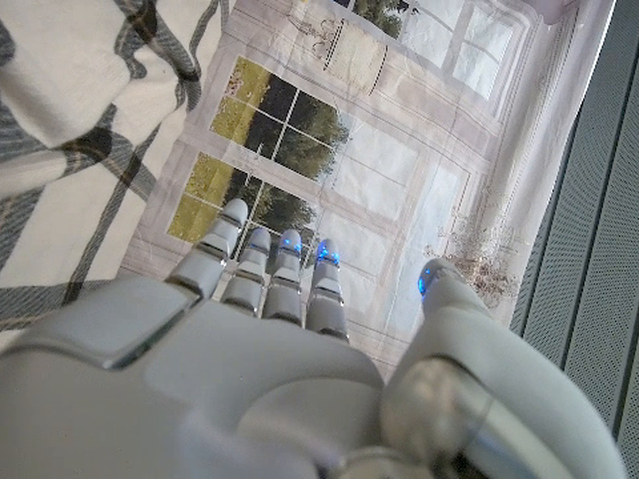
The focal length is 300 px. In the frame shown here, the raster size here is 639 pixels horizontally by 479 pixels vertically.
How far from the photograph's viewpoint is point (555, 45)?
2.555ft

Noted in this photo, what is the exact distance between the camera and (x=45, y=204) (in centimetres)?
25.5

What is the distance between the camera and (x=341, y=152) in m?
0.619

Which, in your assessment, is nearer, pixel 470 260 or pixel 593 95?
pixel 470 260

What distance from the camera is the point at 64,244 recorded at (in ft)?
1.001

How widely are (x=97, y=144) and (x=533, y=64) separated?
942 mm

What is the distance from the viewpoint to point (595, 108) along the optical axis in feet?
4.854

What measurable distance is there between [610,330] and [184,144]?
1533mm

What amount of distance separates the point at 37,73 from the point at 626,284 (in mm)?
1652

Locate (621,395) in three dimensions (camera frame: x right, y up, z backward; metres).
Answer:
(1.046, -0.503, -1.036)

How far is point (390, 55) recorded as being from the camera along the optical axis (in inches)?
25.74

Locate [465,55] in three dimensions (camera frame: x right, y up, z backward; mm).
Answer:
(335, 391, -703)

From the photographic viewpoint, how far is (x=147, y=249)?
20.36 inches

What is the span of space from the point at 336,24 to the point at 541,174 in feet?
1.966

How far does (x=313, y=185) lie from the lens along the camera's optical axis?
1.974 ft

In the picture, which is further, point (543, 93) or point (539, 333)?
point (539, 333)

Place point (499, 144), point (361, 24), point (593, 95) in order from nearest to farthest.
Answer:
point (361, 24) → point (499, 144) → point (593, 95)
